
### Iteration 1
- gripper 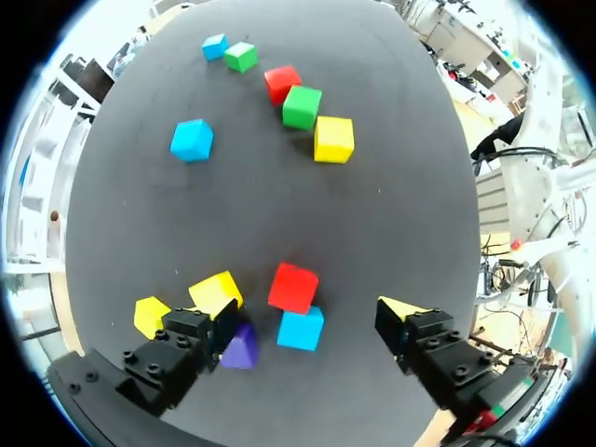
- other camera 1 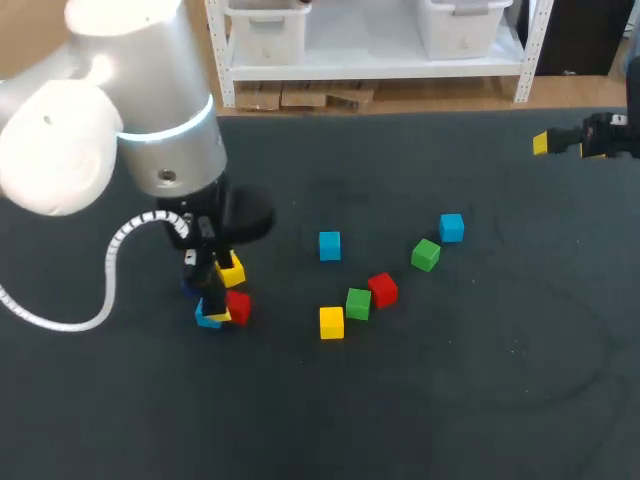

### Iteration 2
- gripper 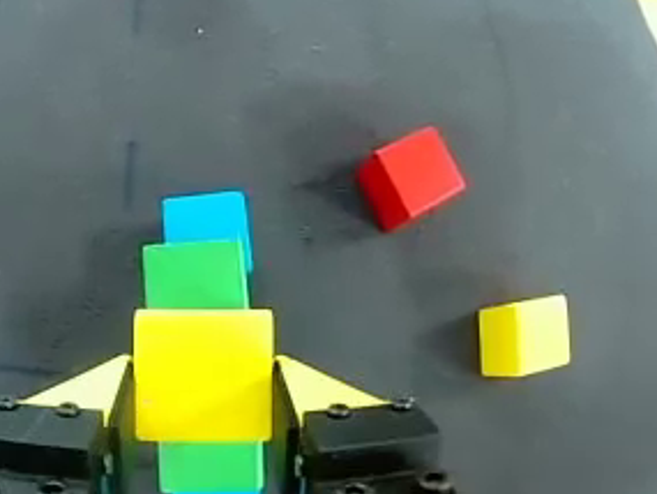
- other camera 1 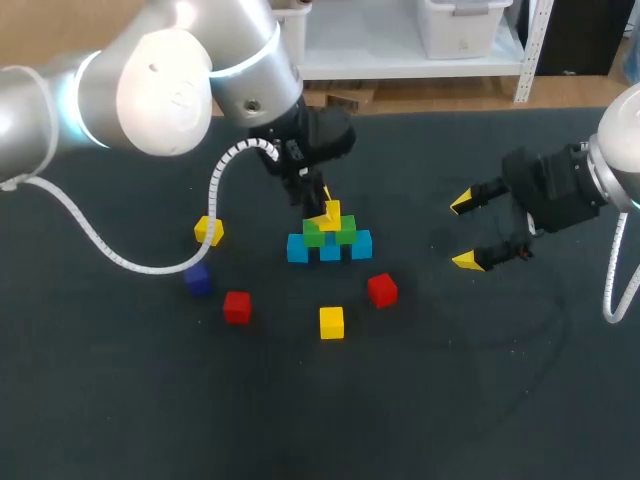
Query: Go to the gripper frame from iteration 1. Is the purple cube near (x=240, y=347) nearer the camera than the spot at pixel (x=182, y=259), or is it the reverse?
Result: purple cube near (x=240, y=347)
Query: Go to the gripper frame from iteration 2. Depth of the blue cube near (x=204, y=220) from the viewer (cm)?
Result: 16.7
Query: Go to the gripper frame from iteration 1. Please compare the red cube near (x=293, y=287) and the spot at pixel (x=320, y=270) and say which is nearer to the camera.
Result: red cube near (x=293, y=287)
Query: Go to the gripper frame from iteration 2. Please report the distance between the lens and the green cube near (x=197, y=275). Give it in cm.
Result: 13.6
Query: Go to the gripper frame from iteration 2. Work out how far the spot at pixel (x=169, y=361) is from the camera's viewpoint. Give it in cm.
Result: 10.4
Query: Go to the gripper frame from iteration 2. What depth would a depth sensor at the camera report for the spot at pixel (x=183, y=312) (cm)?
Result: 10.9
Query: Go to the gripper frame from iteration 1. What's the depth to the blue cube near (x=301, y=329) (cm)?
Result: 13.2
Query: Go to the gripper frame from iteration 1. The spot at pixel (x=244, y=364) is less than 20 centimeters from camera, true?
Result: Yes.
